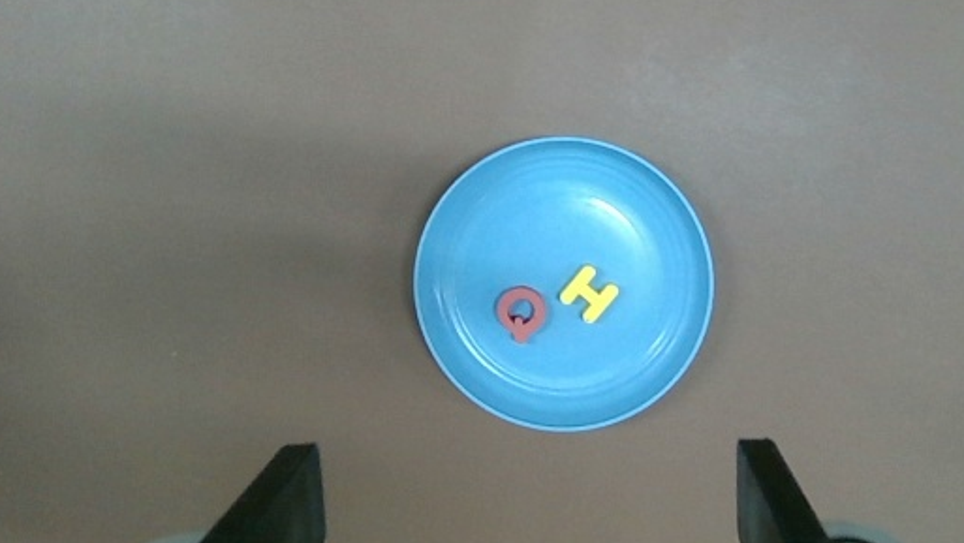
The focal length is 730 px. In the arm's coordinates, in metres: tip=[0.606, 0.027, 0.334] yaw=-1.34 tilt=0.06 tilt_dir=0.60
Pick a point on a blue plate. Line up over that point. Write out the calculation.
Blue plate: pixel (564, 262)
Where the gripper would land: (569, 246)
Error right in the image: about -0.003 m
Error up in the image: about -0.010 m
Image right, in the arm's axes = (cos(yaw), sin(yaw)) = (cos(-1.34), sin(-1.34)) = (0.229, -0.973)
Image up, in the arm's axes = (-sin(yaw), cos(yaw)) = (0.973, 0.229)
Move = error right * image right + error up * image up = -0.003 * (0.229, -0.973) + (-0.010) * (0.973, 0.229) = (-0.010, 0.001) m
New position = tip + move = (0.606, 0.027) + (-0.010, 0.001) = (0.596, 0.028) m
Length of the move = sqrt((-0.010)^2 + 0.001^2) = 0.010 m
Already lined up (within 0.02 m)? 0.010 < 0.02, so yes
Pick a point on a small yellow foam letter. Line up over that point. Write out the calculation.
Small yellow foam letter: pixel (598, 299)
Where the gripper would land: (569, 246)
Error right in the image: about 0.018 m
Error up in the image: about -0.035 m
Image right, in the arm's axes = (cos(yaw), sin(yaw)) = (cos(-1.34), sin(-1.34)) = (0.229, -0.973)
Image up, in the arm's axes = (-sin(yaw), cos(yaw)) = (0.973, 0.229)
Move = error right * image right + error up * image up = 0.018 * (0.229, -0.973) + (-0.035) * (0.973, 0.229) = (-0.030, -0.026) m
New position = tip + move = (0.606, 0.027) + (-0.030, -0.026) = (0.576, 0.001) m
Length of the move = sqrt((-0.030)^2 + (-0.026)^2) = 0.040 m
Already lined up (within 0.02 m)? 0.040 >= 0.02, so no
